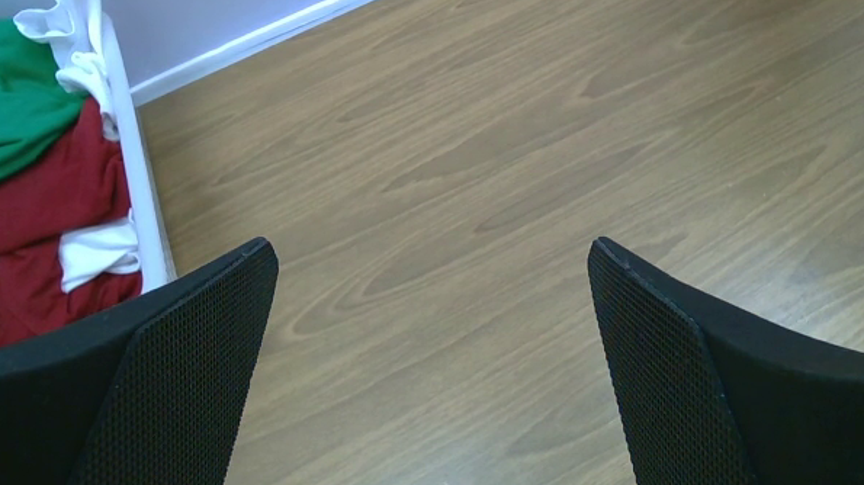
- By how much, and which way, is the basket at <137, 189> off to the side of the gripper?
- Left 20.2 centimeters
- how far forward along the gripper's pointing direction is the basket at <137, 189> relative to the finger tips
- 15.3 centimeters
